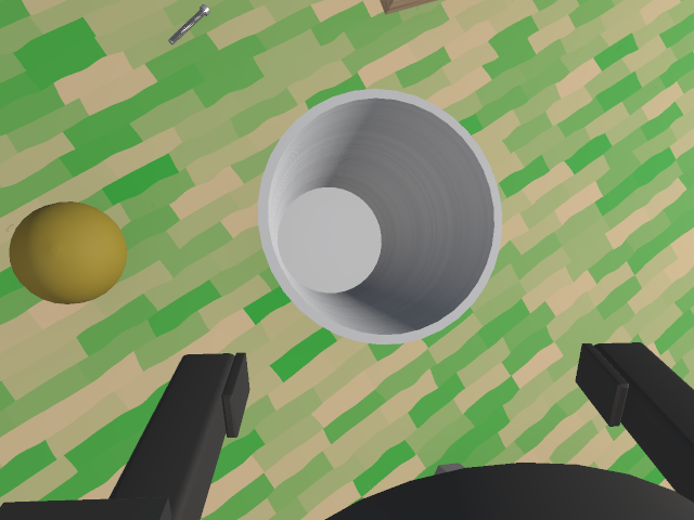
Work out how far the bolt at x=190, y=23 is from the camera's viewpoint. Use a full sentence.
The scene depth at the bolt at x=190, y=23 is 225 mm.

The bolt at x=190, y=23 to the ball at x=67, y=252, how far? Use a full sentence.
The distance of the bolt at x=190, y=23 from the ball at x=67, y=252 is about 120 mm.

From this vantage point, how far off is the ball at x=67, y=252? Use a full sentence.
By my estimate, the ball at x=67, y=252 is 175 mm from the camera.

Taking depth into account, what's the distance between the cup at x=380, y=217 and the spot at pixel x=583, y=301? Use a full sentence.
The straight-line distance between the cup at x=380, y=217 and the spot at pixel x=583, y=301 is 128 mm.

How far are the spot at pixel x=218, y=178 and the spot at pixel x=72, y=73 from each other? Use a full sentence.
In the real scene, the spot at pixel x=218, y=178 and the spot at pixel x=72, y=73 are separated by 75 mm, point to point.

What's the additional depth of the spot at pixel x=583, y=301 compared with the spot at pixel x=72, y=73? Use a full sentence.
Along the optical axis, the spot at pixel x=583, y=301 is offset behind the spot at pixel x=72, y=73 by 58 mm.

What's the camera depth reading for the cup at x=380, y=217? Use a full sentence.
In this image, the depth of the cup at x=380, y=217 is roughly 238 mm.

